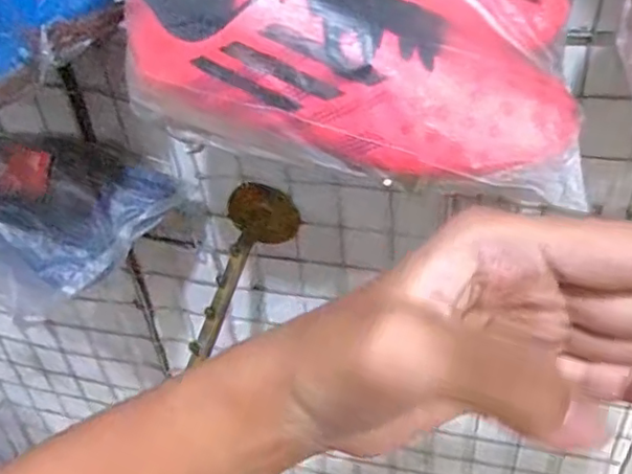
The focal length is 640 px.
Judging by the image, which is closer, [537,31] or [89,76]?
[537,31]

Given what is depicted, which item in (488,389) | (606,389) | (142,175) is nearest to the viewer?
(488,389)

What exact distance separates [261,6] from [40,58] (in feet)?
0.557

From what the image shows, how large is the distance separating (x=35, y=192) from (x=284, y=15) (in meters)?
0.319

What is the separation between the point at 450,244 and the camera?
6.98 inches

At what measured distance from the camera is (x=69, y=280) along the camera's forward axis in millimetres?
503

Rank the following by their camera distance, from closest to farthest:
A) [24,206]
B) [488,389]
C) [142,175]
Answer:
1. [488,389]
2. [24,206]
3. [142,175]

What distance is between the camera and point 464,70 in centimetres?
32.7

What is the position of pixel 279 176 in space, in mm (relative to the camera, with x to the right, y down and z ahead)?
(-35, -58, 613)

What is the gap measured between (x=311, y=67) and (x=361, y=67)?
0.086 feet

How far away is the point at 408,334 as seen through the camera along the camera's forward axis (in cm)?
14.6

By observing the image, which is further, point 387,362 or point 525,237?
point 525,237

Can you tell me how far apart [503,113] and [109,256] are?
348 millimetres

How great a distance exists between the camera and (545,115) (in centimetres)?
32.7

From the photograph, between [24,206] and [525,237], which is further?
[24,206]

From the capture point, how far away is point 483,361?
0.459ft

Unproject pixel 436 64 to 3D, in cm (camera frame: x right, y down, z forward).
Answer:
(6.1, -8.7, 32.3)

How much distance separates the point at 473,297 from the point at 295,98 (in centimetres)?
18.7

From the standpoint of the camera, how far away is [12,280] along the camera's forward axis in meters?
0.481

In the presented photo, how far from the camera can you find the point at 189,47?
337 millimetres

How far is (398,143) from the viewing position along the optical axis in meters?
0.331

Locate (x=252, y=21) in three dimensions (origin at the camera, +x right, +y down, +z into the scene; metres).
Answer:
(-0.032, -0.111, 0.324)

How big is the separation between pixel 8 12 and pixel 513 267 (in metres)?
0.370
